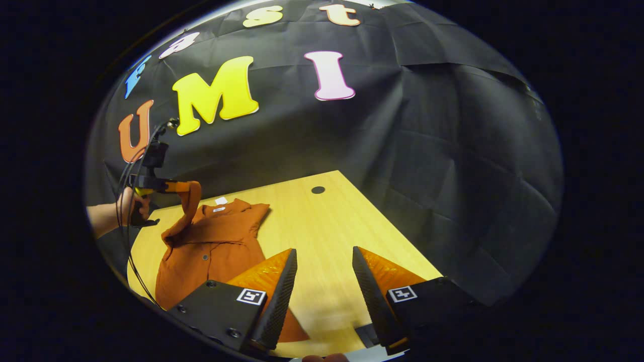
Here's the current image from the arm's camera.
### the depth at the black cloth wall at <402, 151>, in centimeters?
Roughly 72.0 centimeters.

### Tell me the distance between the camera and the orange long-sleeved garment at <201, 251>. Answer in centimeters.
It's roughly 32.3 centimeters from the lens.

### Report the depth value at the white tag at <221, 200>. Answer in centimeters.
I'd estimate 62.6 centimeters.

